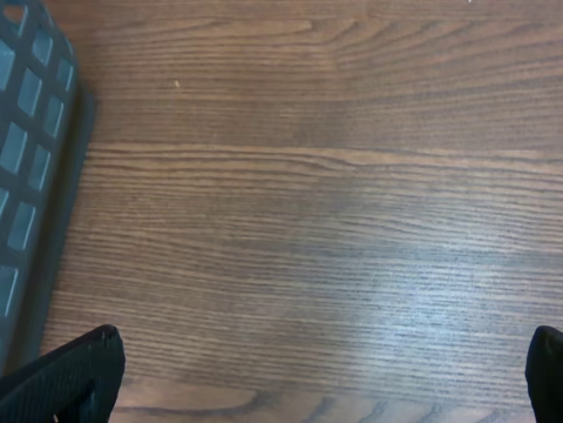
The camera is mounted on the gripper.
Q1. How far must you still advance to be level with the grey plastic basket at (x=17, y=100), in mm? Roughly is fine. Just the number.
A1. 137

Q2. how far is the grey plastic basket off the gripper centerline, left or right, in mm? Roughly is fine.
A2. 162 to the left

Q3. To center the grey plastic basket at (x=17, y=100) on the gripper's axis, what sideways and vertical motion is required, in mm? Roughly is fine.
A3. 162 to the left, 37 up

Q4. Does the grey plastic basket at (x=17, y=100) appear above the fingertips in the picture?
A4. yes

